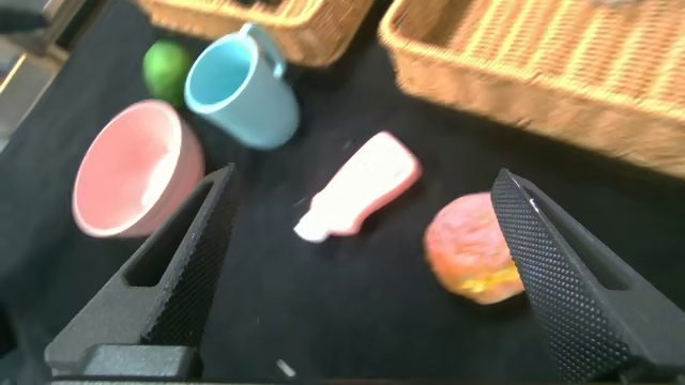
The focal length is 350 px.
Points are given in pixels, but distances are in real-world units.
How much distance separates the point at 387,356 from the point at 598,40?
30.2 centimetres

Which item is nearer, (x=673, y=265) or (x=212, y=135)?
(x=673, y=265)

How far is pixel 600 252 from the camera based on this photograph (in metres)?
0.084

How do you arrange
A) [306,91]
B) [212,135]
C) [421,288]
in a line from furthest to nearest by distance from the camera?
[212,135] → [306,91] → [421,288]

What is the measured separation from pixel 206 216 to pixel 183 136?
0.278 m

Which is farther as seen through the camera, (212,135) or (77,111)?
(77,111)

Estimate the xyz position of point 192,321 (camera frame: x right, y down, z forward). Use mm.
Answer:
(-37, 31, 86)

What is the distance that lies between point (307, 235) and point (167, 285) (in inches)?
9.05

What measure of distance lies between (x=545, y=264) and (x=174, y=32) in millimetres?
614

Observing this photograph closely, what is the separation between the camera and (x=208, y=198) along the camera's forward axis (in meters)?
0.105

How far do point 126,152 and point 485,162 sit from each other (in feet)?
1.306

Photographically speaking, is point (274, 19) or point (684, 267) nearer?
point (684, 267)

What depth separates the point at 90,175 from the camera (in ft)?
1.280

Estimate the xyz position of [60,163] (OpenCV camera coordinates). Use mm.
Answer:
(-438, -52, 540)

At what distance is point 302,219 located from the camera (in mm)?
314

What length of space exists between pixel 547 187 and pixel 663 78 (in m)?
0.113

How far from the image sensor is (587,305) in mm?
77

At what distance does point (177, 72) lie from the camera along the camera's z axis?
0.430 meters

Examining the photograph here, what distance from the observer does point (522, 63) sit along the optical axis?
0.973 ft

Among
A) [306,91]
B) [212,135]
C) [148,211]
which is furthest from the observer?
[212,135]

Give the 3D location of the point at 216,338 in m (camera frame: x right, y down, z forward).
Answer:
(-0.116, 0.134, 0.325)

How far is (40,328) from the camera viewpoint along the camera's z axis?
1.401ft

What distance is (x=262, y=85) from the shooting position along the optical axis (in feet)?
1.012
